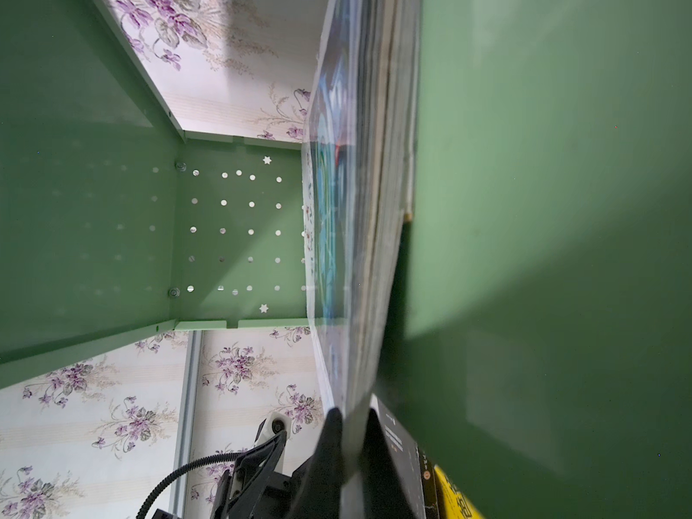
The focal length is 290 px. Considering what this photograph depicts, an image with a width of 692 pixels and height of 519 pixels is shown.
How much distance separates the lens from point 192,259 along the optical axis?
0.31m

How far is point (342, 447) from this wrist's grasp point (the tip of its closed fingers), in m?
0.02

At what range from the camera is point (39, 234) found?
13.4 centimetres

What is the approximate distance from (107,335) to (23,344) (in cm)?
6.4

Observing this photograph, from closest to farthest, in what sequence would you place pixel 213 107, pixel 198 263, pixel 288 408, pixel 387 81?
pixel 387 81 → pixel 198 263 → pixel 213 107 → pixel 288 408

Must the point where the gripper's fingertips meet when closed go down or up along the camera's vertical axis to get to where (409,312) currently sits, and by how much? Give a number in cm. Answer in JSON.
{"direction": "up", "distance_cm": 3.7}

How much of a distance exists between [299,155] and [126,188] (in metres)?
0.19

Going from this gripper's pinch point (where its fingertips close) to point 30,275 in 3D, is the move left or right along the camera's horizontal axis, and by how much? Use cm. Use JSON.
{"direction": "left", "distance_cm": 14.0}

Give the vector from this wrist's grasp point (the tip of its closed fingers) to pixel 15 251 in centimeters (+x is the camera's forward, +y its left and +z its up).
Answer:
(2.6, 13.9, 5.3)

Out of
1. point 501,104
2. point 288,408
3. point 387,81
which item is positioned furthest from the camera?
point 288,408

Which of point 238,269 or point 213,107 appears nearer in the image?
point 238,269

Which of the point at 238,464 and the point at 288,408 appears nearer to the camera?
the point at 238,464

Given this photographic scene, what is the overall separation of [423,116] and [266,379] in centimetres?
83.9

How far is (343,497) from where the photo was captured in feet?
0.24

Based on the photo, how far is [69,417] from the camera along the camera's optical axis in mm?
681

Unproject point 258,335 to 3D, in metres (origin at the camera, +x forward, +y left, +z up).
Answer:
(0.830, 0.249, -0.202)

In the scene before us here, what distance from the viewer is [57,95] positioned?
145mm

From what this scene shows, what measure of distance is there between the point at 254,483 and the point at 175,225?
266 millimetres

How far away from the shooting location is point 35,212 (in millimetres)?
132

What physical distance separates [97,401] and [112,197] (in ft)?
2.49

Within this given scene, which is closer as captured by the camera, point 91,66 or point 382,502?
point 382,502

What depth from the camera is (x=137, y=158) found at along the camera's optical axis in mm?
231

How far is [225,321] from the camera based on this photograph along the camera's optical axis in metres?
0.31

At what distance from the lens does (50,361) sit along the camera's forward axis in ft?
0.44

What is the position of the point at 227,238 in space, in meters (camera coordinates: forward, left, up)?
(0.325, 0.132, 0.023)

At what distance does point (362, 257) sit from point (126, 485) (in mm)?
911

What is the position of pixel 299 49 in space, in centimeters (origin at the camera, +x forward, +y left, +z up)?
(31.6, 5.1, 21.4)
